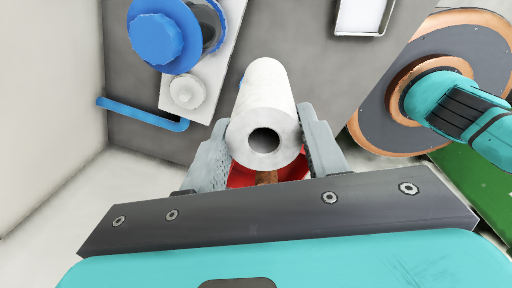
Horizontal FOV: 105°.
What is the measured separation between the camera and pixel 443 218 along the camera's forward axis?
4.6cm

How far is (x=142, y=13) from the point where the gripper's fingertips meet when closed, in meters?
0.163

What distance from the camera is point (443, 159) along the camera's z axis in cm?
108.8

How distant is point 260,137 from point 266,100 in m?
0.037

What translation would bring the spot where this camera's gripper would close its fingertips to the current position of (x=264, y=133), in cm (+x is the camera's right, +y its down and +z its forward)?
(0.0, 0.8, 0.5)

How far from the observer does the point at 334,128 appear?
472 mm

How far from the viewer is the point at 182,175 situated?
1.797 feet

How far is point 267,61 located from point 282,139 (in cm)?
11.0

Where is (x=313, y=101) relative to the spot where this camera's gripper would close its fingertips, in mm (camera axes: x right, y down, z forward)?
(119, -76, 284)

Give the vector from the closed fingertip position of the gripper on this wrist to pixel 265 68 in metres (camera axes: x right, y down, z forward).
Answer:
(0.002, -0.052, 0.029)

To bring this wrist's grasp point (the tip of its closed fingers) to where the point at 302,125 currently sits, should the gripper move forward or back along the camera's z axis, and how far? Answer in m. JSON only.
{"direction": "back", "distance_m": 0.035}

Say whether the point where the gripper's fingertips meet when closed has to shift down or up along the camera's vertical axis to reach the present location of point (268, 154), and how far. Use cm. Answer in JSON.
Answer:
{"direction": "down", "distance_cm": 2.4}

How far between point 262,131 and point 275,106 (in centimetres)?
4.5

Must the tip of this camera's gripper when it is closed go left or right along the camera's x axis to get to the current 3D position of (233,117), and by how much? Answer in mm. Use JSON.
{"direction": "left", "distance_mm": 20}

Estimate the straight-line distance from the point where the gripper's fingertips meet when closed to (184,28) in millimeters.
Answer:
132

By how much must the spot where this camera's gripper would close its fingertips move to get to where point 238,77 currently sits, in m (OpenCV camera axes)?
(-0.043, -0.121, 0.261)

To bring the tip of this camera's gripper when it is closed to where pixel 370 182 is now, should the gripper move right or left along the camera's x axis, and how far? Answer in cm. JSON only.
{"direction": "right", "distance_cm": 2.7}

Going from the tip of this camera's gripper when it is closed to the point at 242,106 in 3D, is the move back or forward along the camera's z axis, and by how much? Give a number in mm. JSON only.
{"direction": "back", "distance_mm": 27}

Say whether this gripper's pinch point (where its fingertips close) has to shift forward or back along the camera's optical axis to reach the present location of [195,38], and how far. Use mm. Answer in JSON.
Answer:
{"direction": "forward", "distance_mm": 52}

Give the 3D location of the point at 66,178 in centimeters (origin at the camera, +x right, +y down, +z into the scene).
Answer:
(-39.9, 7.3, 42.0)
